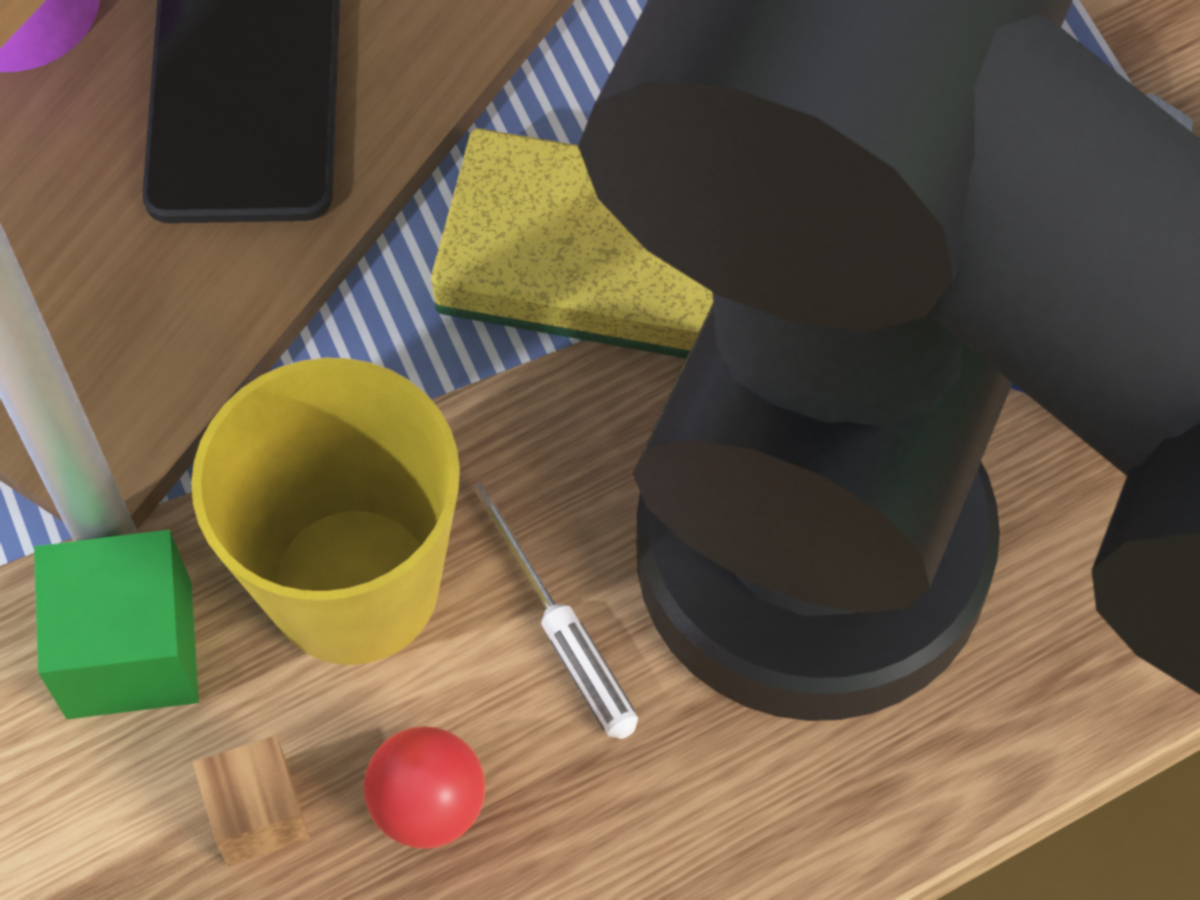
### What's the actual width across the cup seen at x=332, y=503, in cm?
8.4

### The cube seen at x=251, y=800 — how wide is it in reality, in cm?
2.9

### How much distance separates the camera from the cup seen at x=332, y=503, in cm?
86.2

